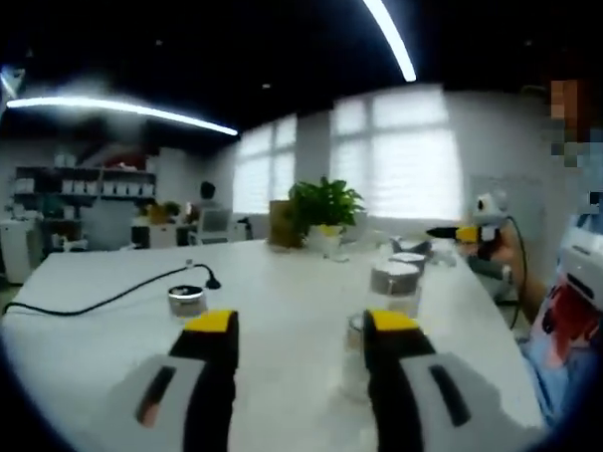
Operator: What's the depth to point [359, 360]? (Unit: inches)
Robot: 5.4
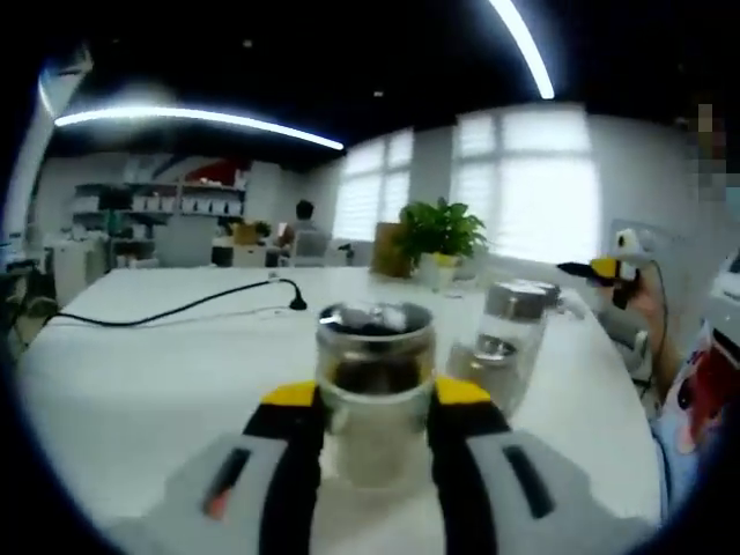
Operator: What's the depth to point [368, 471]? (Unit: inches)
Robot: 3.3
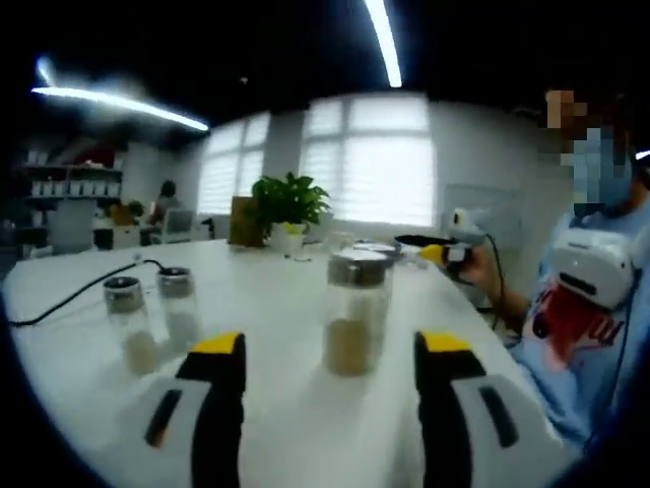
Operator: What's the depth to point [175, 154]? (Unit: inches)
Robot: 160.0
